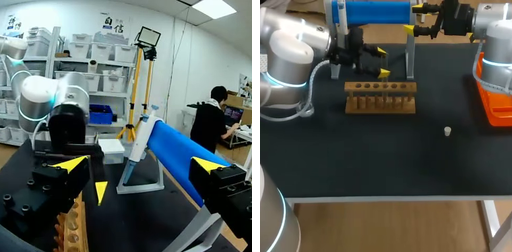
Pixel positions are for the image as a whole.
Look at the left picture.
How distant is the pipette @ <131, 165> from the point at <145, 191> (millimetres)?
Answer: 165 mm
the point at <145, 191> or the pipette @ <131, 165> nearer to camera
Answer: The pipette @ <131, 165>
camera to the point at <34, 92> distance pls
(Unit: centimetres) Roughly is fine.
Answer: 32 cm
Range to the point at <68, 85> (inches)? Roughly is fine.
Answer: 14 in
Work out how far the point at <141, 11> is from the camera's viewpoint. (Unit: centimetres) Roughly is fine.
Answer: 197 cm
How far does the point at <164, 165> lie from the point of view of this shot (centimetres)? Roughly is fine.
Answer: 25 cm
